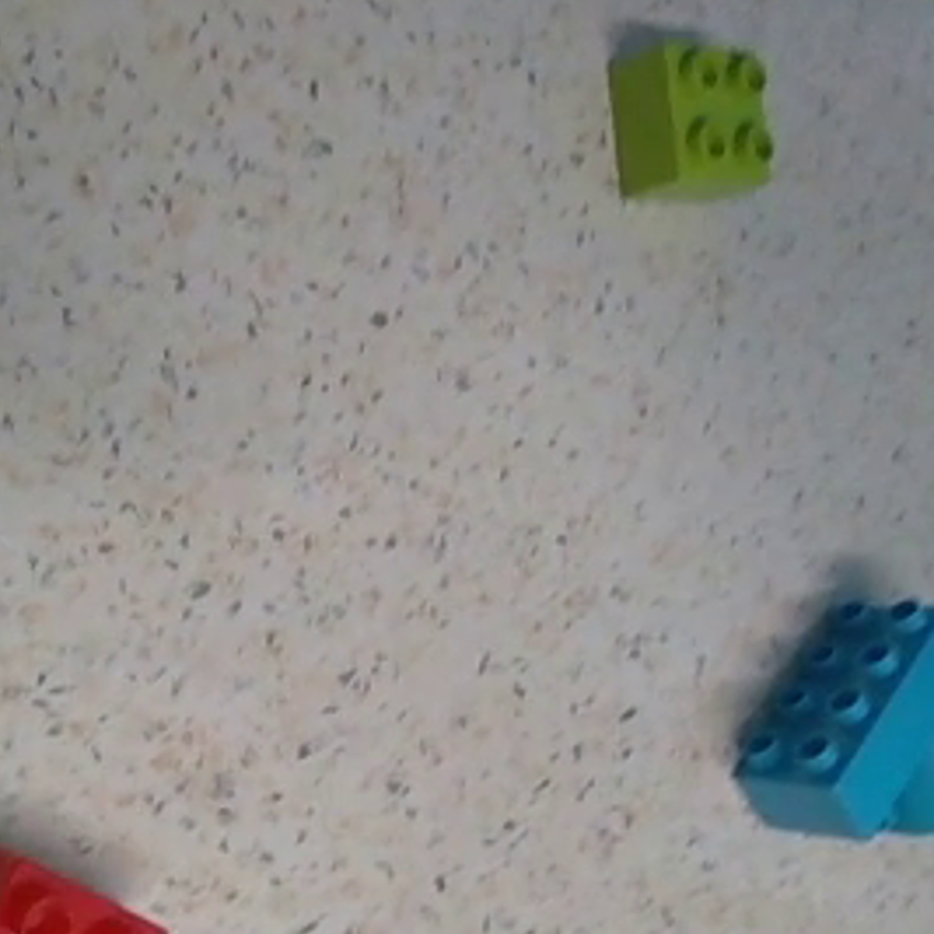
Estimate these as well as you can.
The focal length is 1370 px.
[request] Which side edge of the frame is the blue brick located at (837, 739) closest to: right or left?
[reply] Right.
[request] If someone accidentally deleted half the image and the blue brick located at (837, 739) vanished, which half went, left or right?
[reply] Right.
